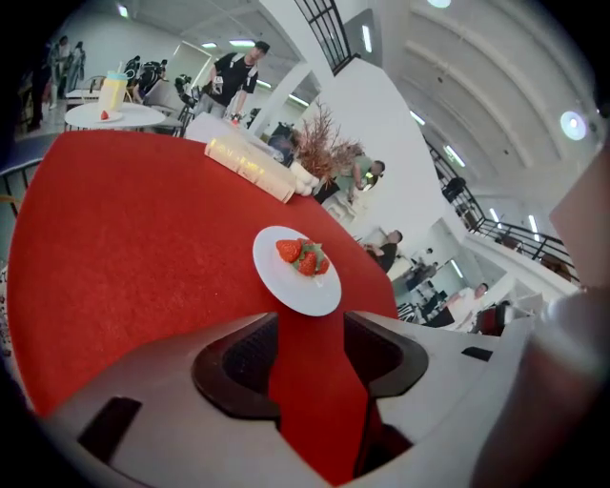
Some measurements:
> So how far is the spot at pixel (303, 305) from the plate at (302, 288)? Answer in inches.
1.1 inches
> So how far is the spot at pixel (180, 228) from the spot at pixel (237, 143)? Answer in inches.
10.8 inches
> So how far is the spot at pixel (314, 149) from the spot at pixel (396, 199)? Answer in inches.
111.2 inches
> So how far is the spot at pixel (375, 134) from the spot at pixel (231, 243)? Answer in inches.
131.2 inches
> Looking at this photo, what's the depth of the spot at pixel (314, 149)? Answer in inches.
14.6 inches
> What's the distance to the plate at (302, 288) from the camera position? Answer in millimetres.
183 millimetres
